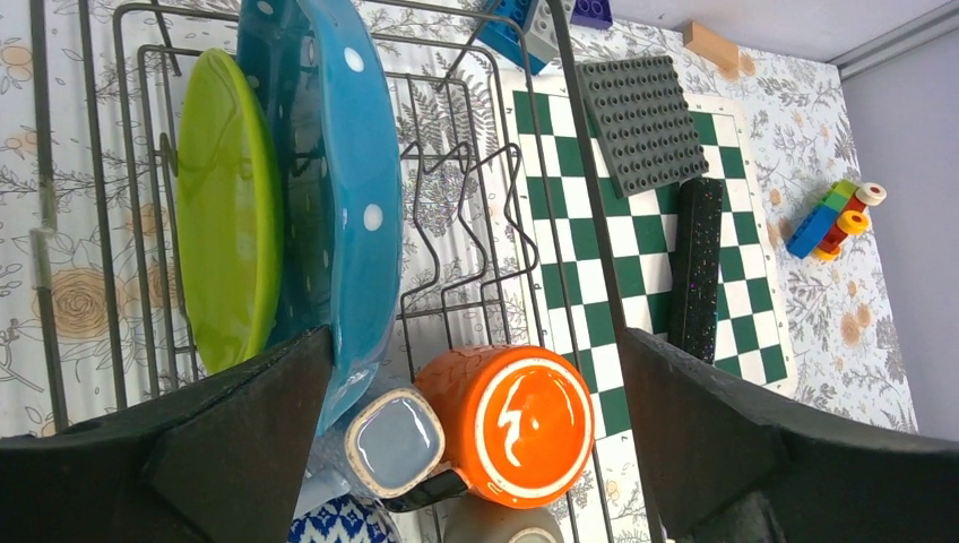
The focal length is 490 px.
Should you shift left or right to be lined up with the lime green plate near [227, 276]?
left
Should you shift left or right to be lined up with the dish rack near [457, 308]?
left
Should you shift left or right to be lined up with the orange mug near [504, 390]?
right
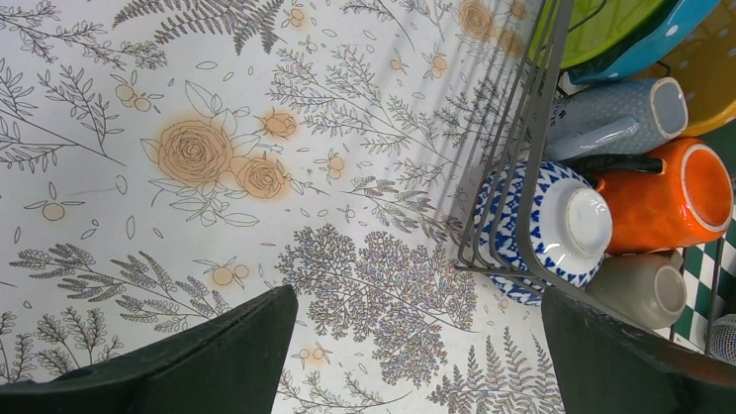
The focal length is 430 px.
Should you shift left or right to be lined up with the dish rack near [502, 165]?
right
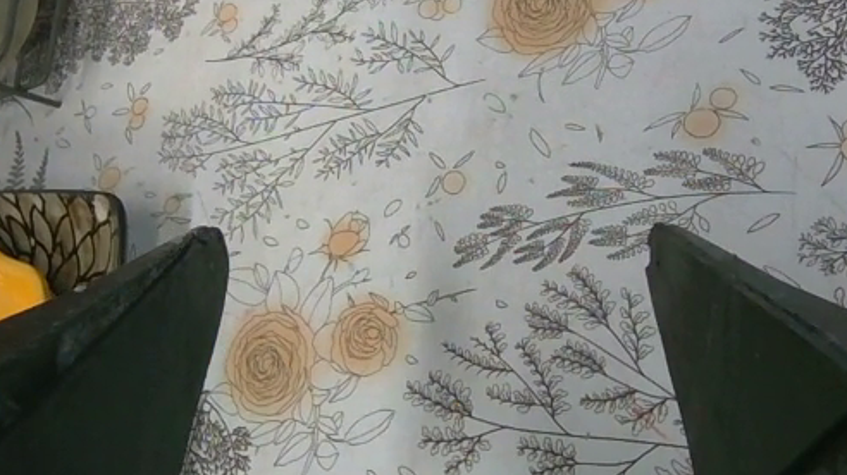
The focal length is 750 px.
Should you shift left or right to be lined up with the dark patterned plate near [54, 229]?
left
